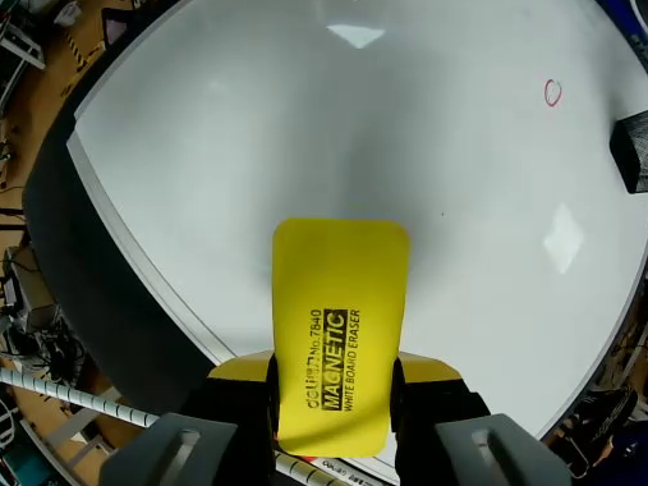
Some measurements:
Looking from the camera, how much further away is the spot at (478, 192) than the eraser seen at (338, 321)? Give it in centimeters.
Approximately 7.1 centimeters.
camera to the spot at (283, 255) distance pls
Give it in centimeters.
Approximately 8.8 centimeters.
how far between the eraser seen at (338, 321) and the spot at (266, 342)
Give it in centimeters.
Approximately 9.4 centimeters.
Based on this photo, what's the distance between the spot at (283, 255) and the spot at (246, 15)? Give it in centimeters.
Approximately 20.7 centimeters.
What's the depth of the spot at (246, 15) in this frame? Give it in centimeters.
Approximately 15.5 centimeters.
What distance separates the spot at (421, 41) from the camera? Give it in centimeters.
Approximately 15.4 centimeters.
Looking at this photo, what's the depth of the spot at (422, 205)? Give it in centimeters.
Approximately 15.8 centimeters.
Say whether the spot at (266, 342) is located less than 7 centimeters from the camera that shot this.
No.
